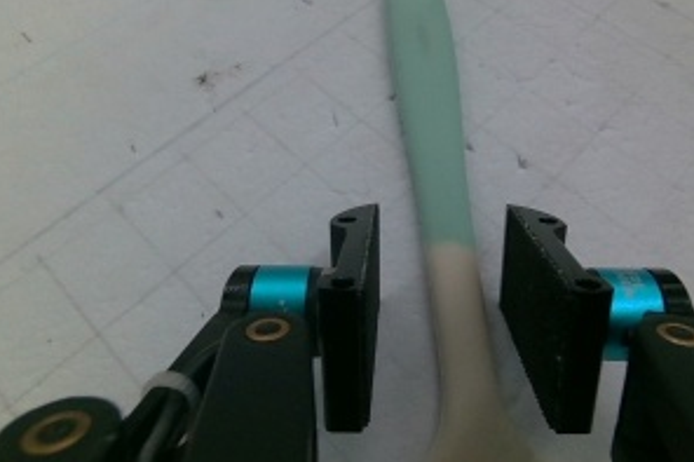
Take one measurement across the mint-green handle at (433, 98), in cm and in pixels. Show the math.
True size ≈ 1.6 cm
Edges: (396, 103), (457, 95)
Apparent size = √((457 - 396)² + (103 - 95)²) = 62 px
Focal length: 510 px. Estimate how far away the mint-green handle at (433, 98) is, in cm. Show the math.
Distance = focal length · true size / apparent size = 510 · 1.6 / 62 = 13.2 cm
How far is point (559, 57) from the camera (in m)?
0.148
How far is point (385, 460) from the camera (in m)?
0.097
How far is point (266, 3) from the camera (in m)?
0.156
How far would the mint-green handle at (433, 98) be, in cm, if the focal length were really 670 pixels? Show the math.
Distance = focal length · true size / apparent size = 670 · 1.6 / 62 = 17.3 cm
